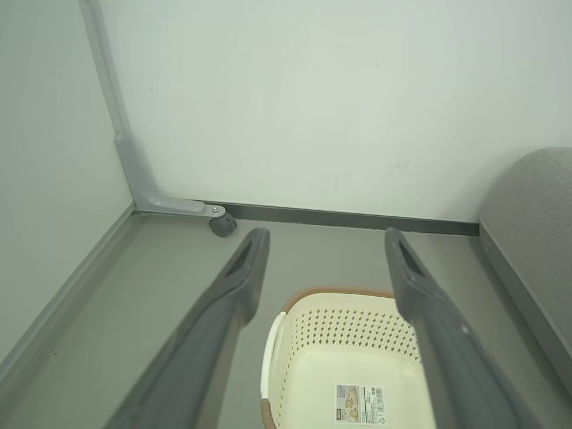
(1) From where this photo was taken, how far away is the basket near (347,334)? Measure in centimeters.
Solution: Roughly 50.9 cm
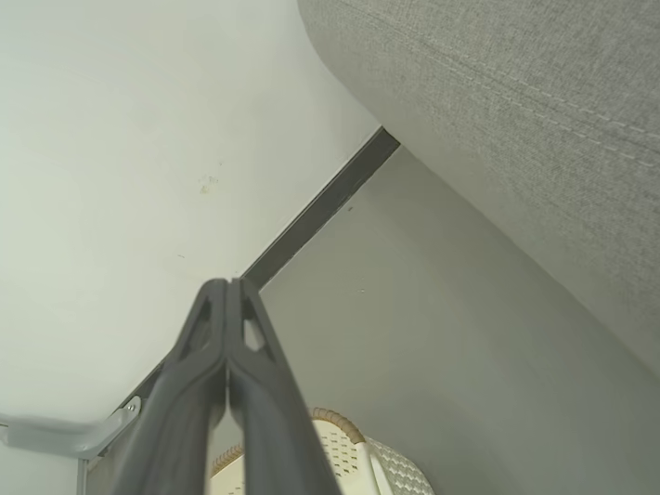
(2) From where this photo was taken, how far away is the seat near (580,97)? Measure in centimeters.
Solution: Roughly 19.0 cm
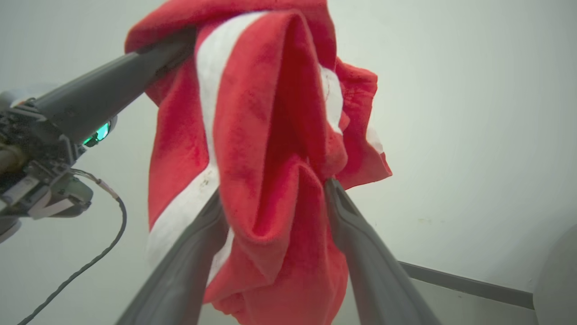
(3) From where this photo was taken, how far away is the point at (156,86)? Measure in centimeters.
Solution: Roughly 12.4 cm
